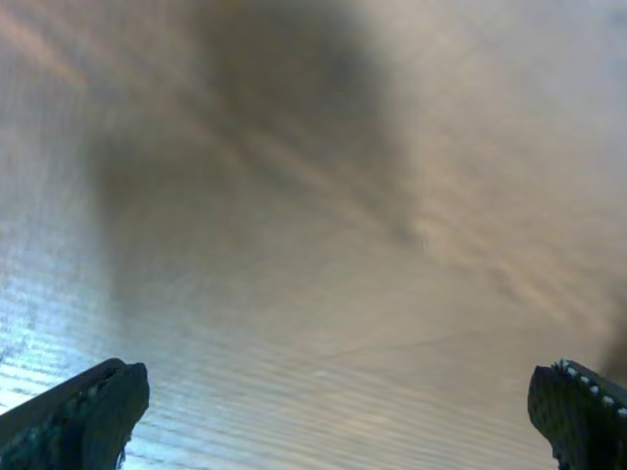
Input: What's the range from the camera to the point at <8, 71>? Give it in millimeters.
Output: It's about 172 millimeters away.
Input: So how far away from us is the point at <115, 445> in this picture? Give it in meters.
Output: Maybe 0.094 meters.
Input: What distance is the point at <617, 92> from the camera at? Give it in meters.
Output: Roughly 0.337 meters from the viewpoint.
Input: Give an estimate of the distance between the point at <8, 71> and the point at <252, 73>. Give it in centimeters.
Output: Straight line: 9.9 centimeters.
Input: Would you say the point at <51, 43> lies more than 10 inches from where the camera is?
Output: no
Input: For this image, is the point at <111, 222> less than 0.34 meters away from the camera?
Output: yes
